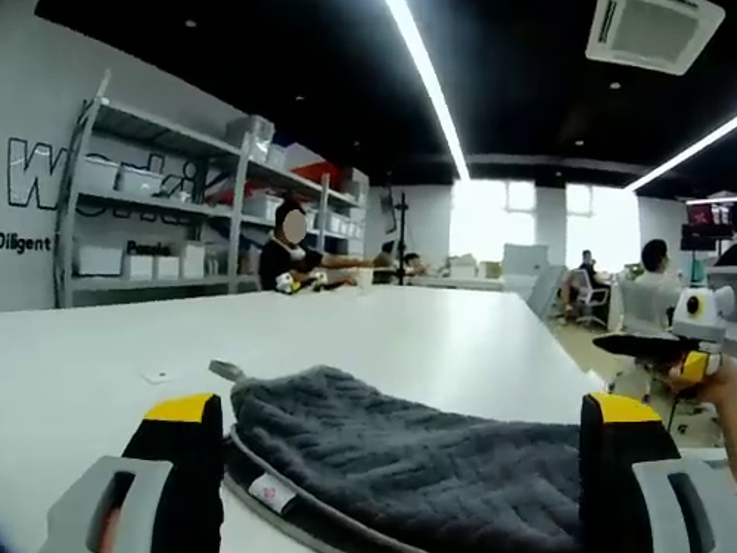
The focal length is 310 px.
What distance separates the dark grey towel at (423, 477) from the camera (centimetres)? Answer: It's about 17.8 centimetres away.
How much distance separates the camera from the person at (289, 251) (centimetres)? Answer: It's roughly 216.1 centimetres from the lens.
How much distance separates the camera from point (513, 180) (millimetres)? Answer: Its depth is about 5550 millimetres.
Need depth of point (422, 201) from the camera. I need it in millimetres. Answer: About 6325 millimetres from the camera.
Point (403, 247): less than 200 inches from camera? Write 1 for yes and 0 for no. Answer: 1
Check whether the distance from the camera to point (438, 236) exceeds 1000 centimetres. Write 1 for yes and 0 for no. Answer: 0
